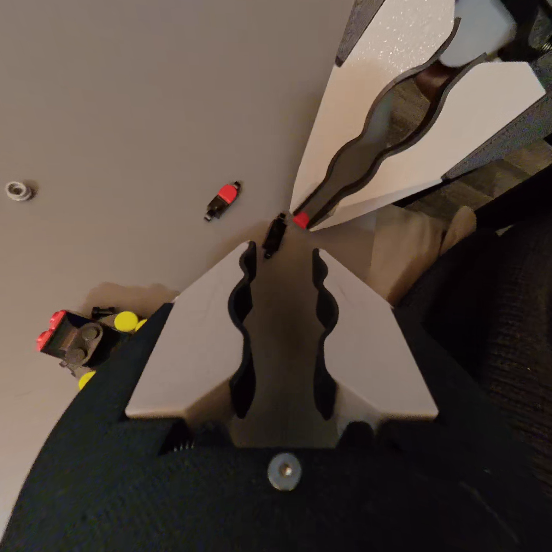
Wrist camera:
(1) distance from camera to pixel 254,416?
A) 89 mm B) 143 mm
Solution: B
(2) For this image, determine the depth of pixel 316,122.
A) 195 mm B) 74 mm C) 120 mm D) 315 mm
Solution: C
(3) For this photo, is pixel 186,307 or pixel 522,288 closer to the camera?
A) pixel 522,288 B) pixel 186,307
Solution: B
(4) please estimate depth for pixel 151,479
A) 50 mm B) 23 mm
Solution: A
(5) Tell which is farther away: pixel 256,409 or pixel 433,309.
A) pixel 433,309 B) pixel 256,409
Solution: A
